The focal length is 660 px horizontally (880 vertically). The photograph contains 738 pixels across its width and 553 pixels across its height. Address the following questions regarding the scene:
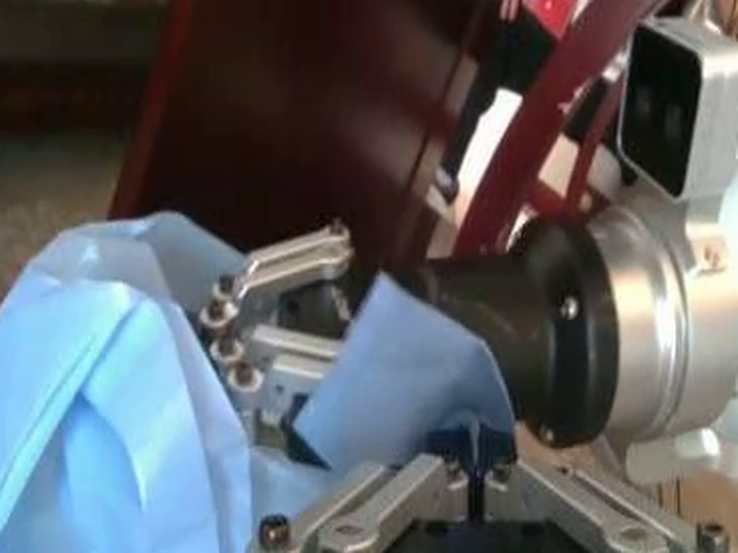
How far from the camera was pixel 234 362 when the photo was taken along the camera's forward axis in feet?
0.757

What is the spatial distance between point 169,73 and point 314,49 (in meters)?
0.267

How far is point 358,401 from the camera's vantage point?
20.8 cm

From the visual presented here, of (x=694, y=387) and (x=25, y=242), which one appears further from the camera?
(x=25, y=242)

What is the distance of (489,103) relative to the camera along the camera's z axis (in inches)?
76.52

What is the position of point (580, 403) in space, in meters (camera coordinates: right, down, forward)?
(0.078, 0.035, 0.235)

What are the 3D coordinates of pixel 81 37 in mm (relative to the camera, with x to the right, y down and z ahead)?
(-444, -282, 1060)

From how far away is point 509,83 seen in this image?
1.954 m

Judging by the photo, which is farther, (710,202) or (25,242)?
(25,242)

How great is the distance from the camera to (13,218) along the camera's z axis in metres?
1.015

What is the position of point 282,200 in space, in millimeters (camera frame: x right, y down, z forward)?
(-125, -87, 1001)

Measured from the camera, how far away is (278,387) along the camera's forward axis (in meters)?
0.226

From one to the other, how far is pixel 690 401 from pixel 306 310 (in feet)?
0.498

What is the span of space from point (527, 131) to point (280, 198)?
524 mm

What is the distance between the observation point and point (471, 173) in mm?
2000

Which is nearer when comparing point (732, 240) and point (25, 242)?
point (732, 240)

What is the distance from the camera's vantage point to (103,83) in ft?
3.731

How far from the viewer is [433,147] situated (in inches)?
64.79

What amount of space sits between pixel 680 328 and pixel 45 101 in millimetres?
1025

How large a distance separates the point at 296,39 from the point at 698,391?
0.679 m

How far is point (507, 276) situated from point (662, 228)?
0.199 feet
